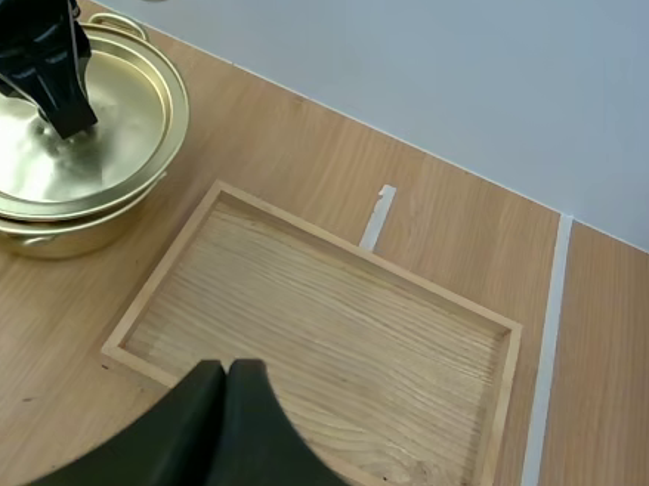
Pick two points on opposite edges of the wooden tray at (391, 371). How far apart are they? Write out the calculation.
True span ≈ 26.0 cm
Edge pixels: (161, 260), (500, 441)
Span in the image = √((500 − 161)² + (441 − 260)²) = 384 px
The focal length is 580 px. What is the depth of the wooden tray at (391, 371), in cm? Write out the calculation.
Distance = focal length × true span ÷ span in the image = 580 × 26.0 ÷ 384 = 39.3 cm
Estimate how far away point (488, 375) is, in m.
0.419
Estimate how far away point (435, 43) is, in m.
0.447
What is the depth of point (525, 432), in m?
0.410
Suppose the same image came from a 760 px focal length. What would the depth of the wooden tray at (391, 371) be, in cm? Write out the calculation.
Distance = focal length × true span ÷ span in the image = 760 × 26.0 ÷ 384 = 51.5 cm
